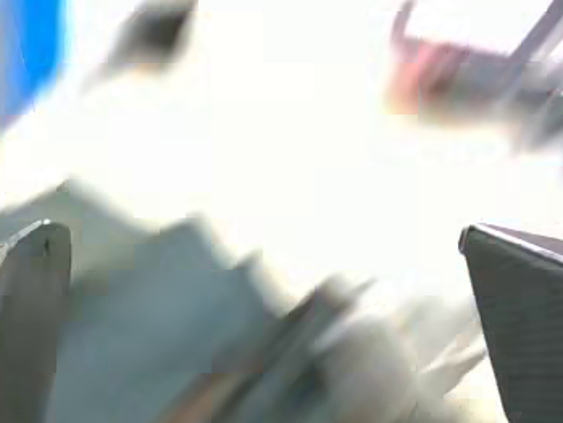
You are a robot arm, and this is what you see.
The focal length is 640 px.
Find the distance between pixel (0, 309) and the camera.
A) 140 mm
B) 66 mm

B

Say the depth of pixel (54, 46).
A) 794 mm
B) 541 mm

A

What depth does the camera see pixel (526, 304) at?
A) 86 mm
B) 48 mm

A

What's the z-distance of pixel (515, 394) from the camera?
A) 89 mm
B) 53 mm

A

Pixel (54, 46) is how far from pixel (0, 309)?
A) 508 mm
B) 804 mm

B

